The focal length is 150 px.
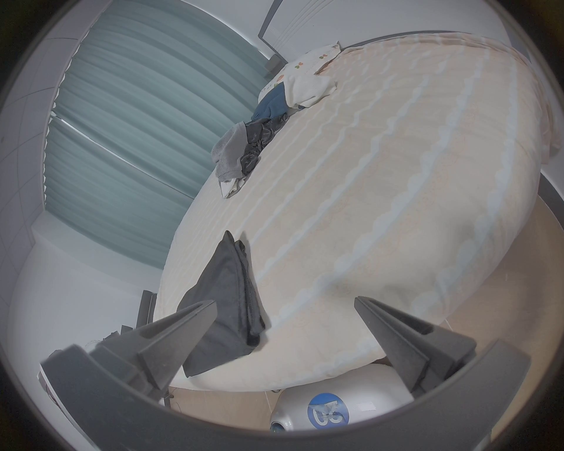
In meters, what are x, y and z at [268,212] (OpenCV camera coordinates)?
(-0.025, -0.025, 0.289)

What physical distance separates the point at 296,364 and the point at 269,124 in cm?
59.4

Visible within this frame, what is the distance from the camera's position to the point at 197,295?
0.302m

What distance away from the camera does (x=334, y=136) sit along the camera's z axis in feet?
0.800

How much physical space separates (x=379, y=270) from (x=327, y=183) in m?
0.137

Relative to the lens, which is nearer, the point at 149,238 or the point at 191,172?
the point at 191,172

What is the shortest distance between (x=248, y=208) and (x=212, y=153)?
305 millimetres

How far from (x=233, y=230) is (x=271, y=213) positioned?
5.41 inches

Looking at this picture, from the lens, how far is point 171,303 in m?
0.559

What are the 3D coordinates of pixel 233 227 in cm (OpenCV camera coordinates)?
(-12.3, 0.3, 37.8)

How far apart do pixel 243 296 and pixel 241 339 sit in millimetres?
60

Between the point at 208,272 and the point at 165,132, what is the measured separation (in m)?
1.680

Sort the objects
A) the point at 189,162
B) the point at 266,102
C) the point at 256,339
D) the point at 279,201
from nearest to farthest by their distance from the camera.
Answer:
the point at 256,339
the point at 279,201
the point at 266,102
the point at 189,162

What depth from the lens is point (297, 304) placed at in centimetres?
16.2

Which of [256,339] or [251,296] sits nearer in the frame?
[256,339]

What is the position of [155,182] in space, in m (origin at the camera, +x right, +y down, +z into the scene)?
(-1.462, -0.499, 1.416)

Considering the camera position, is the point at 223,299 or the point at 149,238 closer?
the point at 223,299

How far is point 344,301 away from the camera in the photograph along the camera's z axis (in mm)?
129

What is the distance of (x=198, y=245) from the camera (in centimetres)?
55.3

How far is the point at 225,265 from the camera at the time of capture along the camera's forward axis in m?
0.277

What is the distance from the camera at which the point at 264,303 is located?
0.198 meters

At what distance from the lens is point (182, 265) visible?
0.647 metres

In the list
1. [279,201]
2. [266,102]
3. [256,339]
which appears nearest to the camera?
[256,339]
